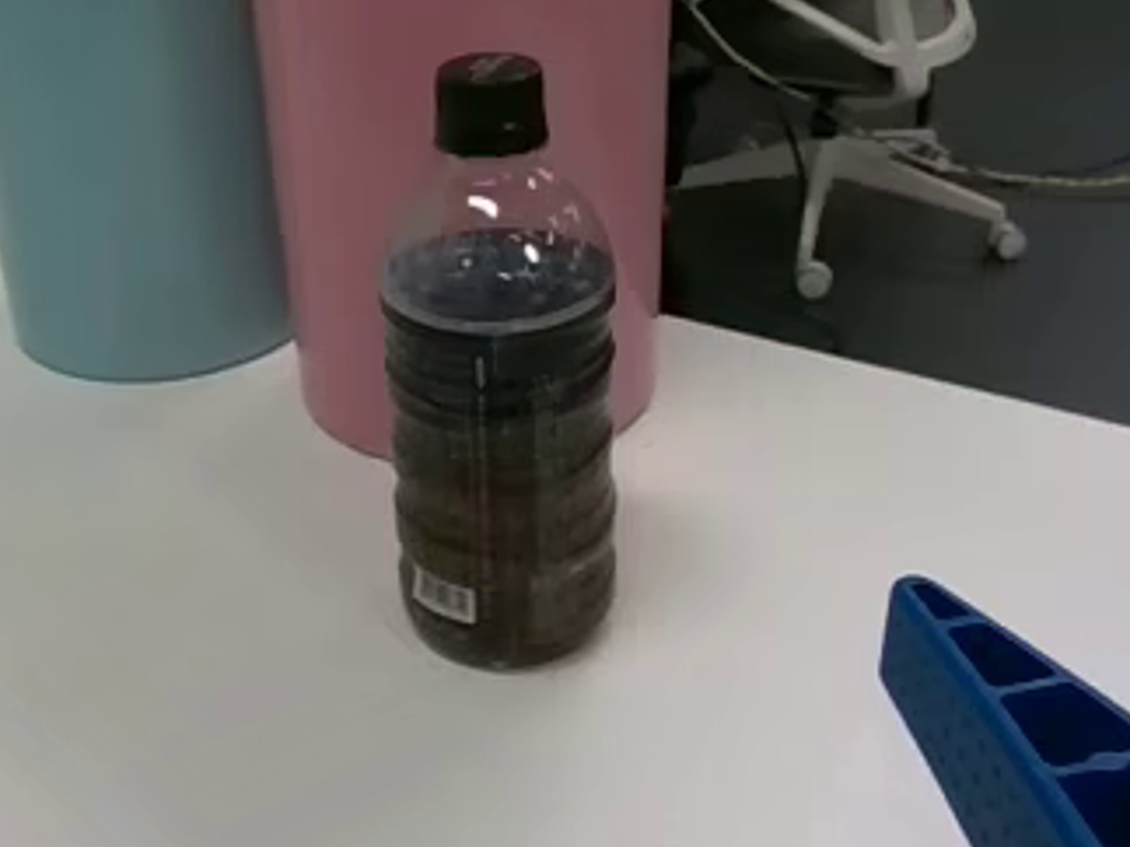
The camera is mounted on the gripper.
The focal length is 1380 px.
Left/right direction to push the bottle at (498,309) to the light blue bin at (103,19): left.
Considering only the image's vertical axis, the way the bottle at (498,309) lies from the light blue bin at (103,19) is down.
